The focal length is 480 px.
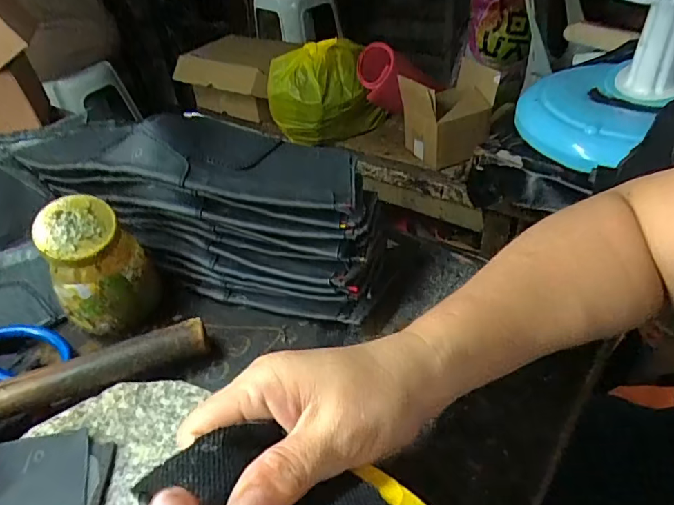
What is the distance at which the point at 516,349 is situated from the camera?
0.268 metres

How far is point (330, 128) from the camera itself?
1.085 m

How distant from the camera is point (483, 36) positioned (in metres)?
1.730

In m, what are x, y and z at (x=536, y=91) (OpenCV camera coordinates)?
(0.290, -0.234, 0.696)

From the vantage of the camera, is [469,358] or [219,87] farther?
[219,87]

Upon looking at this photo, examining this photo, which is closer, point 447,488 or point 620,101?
point 447,488

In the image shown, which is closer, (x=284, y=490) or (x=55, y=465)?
(x=284, y=490)

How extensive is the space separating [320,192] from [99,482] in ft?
0.720

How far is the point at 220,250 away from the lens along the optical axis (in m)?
0.373

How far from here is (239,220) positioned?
0.349 meters

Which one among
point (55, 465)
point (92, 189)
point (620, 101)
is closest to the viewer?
point (55, 465)

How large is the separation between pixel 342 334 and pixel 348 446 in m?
0.161

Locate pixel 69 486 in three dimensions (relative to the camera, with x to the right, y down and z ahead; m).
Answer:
(-0.149, 0.131, 0.267)

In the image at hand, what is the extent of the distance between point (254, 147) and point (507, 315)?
9.29 inches

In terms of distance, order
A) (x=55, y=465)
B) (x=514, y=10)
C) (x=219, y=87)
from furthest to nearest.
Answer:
(x=514, y=10) → (x=219, y=87) → (x=55, y=465)

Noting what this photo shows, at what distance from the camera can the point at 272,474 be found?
0.585ft

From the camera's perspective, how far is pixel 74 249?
0.331m

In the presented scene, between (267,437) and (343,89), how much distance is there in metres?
0.949

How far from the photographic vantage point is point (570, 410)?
0.945ft

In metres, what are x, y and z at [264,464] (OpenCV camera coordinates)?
(-0.027, 0.080, 0.181)

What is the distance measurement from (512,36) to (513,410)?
1789 mm

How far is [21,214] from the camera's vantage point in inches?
17.53

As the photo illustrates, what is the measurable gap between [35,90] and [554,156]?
0.775 metres
